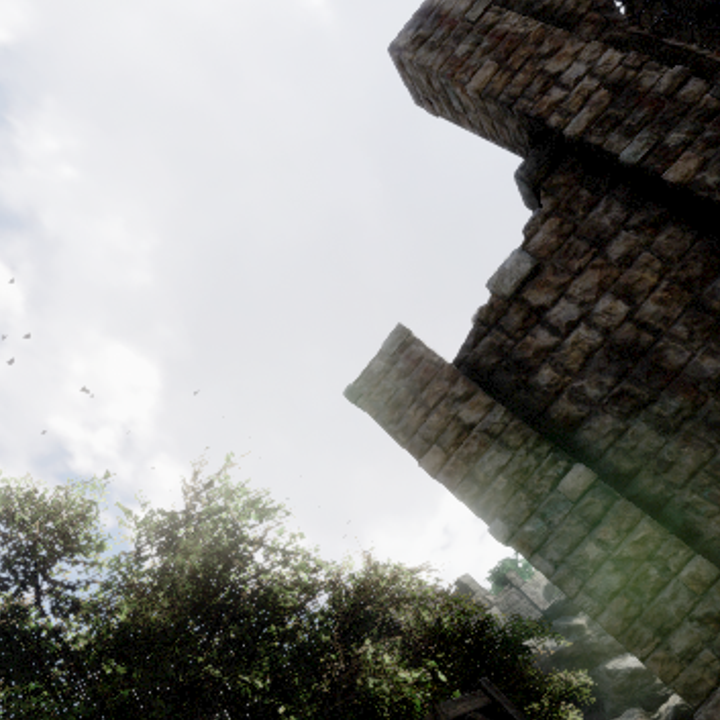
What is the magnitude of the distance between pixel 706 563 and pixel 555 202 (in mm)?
5368

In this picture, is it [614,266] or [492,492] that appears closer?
[492,492]

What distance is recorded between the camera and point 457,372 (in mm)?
9106

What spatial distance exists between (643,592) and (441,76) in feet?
28.0

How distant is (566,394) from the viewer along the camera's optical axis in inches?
336

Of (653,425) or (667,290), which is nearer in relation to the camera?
(653,425)

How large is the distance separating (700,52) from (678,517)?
250 inches

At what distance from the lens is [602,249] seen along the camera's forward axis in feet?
30.0

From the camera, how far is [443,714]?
18.2ft

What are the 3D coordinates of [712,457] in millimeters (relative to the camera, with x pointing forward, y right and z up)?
(7471, 4079, -1185)

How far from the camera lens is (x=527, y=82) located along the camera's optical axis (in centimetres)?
1047

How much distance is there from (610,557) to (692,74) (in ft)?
20.7

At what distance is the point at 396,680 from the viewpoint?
9.06 meters

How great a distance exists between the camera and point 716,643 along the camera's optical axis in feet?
21.2

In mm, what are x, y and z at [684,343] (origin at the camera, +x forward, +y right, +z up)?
(8138, 3956, 119)

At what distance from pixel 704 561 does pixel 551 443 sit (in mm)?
2185

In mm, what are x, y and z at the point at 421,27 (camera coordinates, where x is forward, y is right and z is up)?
(12070, 1018, 5347)

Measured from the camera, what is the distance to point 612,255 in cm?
902

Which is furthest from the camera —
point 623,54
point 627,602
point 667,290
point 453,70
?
point 453,70

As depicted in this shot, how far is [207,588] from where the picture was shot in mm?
9050

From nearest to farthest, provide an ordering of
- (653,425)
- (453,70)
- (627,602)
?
(627,602) → (653,425) → (453,70)

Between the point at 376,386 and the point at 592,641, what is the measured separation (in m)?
32.2

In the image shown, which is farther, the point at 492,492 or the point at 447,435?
the point at 447,435
